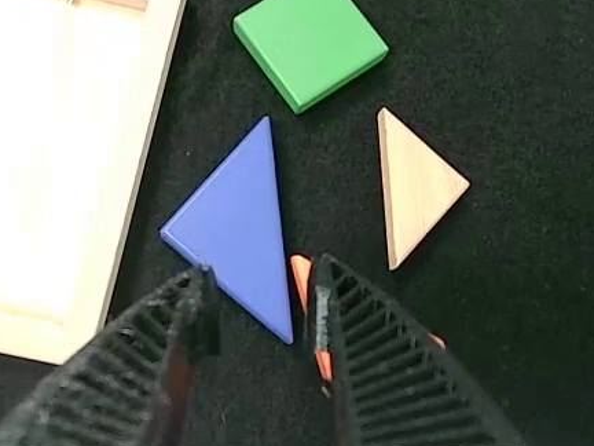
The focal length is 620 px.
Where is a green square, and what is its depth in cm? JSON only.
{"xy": [311, 36], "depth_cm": 19.2}
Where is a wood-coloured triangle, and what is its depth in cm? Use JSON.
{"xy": [413, 187], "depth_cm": 18.6}
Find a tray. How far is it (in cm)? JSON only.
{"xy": [142, 143], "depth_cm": 18.5}
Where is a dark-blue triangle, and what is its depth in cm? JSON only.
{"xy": [238, 225], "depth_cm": 17.7}
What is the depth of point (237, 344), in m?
0.178
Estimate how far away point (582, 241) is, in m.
0.193
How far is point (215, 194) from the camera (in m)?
0.179
